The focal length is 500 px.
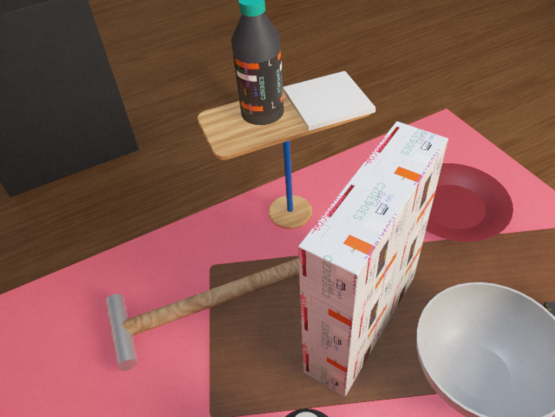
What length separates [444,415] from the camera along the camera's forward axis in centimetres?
61.9

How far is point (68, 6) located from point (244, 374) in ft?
4.50

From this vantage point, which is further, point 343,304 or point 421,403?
point 421,403

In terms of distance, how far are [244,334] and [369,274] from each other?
0.29 metres

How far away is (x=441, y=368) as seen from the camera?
0.65m

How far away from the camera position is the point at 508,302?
2.151ft

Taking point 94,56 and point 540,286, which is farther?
point 94,56

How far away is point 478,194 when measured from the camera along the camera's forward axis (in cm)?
85.2

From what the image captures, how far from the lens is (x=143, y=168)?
1.96 metres

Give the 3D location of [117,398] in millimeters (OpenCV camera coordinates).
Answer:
(-208, 247, 657)

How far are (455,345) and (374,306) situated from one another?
0.18 m

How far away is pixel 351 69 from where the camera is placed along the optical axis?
2341mm

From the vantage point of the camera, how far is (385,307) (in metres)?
0.64

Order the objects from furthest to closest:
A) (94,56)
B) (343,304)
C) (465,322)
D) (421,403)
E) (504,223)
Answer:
(94,56) → (504,223) → (465,322) → (421,403) → (343,304)

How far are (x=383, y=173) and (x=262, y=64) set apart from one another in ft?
0.69

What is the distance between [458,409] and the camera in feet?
1.84

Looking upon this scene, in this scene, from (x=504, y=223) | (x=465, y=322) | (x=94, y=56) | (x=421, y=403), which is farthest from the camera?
(x=94, y=56)

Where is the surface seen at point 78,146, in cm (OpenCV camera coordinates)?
(-74.6, -23.2, 189.1)

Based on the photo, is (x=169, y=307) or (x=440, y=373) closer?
(x=440, y=373)

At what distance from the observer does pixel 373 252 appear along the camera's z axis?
0.46 meters

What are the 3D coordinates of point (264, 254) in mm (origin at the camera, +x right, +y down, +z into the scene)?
(-20, 74, 800)

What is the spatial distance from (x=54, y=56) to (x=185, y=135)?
59.5cm

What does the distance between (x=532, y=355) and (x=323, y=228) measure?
36.4 cm
